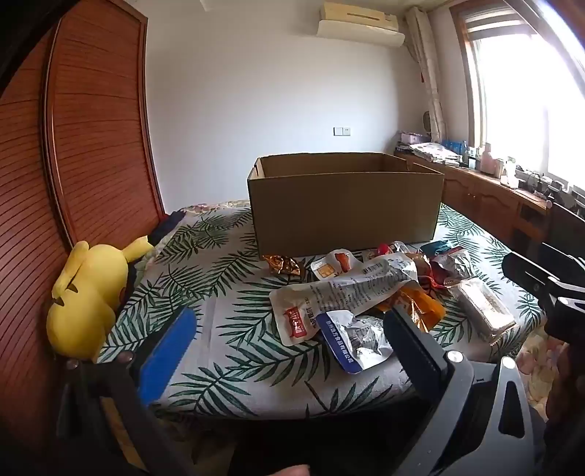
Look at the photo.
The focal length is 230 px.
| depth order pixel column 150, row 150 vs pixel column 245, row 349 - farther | pixel column 150, row 150 |
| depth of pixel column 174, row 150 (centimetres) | 186.5 |
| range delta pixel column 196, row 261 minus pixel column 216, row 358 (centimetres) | 15.9 |
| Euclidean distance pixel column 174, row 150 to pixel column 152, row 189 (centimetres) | 104.8 |
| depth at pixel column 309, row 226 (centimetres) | 30.9 |
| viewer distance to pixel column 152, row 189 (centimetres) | 108.5 |
